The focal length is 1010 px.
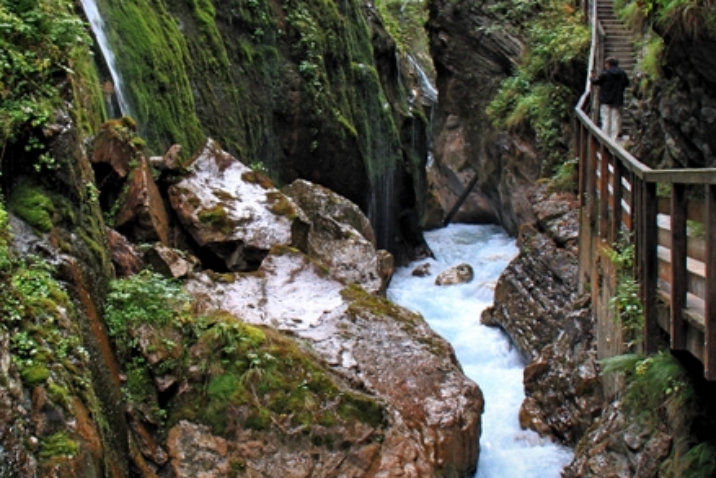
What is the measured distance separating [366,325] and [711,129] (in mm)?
6825

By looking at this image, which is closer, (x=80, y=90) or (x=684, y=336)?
(x=684, y=336)

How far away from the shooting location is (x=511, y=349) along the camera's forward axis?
577 inches

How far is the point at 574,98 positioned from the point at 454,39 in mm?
6319

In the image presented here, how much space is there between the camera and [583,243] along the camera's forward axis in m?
13.7

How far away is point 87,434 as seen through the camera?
7.31 m

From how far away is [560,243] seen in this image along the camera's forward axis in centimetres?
1620

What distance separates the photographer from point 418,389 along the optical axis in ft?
33.5

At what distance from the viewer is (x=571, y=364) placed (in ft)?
37.8

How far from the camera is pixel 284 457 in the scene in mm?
8840

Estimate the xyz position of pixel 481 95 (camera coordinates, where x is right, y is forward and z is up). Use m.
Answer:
(3.08, 26.07, 3.61)

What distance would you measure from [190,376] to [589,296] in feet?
18.1

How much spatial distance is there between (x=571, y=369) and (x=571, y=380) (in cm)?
16

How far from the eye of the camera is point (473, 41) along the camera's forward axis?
25.8 metres

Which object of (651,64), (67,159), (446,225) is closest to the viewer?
(67,159)

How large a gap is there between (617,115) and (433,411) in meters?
9.81

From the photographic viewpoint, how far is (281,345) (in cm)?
955

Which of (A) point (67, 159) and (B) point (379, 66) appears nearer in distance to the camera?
(A) point (67, 159)

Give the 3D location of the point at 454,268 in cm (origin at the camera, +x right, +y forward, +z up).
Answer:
(180, 1939, -57)

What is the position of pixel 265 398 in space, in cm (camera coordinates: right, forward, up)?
(-85, 907, -145)

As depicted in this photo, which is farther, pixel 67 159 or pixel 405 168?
pixel 405 168

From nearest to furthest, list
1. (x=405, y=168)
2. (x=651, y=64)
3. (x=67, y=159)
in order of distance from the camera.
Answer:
(x=67, y=159) < (x=651, y=64) < (x=405, y=168)

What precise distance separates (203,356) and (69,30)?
3.14 metres
